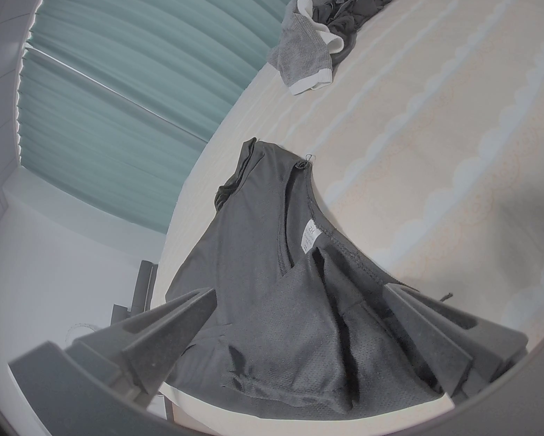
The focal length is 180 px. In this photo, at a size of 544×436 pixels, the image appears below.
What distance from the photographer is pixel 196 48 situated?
3.249 feet

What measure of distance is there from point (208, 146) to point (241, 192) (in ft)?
3.292

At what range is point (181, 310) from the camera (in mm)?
71

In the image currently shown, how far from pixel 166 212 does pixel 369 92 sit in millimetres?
2576

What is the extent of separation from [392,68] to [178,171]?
2078 mm

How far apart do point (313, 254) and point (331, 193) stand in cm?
6.0

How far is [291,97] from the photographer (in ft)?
1.062

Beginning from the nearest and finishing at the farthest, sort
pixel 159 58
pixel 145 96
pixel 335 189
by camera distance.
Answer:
pixel 335 189
pixel 159 58
pixel 145 96

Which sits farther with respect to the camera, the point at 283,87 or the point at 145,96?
the point at 145,96

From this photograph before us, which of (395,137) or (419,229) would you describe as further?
(395,137)

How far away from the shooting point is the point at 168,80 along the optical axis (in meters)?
1.138

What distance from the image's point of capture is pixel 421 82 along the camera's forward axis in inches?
4.13

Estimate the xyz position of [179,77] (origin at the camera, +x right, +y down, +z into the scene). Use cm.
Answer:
(-78.9, -109.8, 113.5)

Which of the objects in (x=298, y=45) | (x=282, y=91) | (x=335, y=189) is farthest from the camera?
(x=282, y=91)

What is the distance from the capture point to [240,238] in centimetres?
27.0

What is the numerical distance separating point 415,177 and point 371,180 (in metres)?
0.036

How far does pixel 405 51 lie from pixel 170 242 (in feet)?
3.739

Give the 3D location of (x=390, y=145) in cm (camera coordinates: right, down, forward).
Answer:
(9.8, -5.9, 12.3)

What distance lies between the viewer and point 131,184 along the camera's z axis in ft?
5.941

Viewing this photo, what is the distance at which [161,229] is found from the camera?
8.060 feet

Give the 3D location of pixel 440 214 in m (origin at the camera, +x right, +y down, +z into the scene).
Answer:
(0.101, 0.001, 0.082)

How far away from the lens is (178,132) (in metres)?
1.512
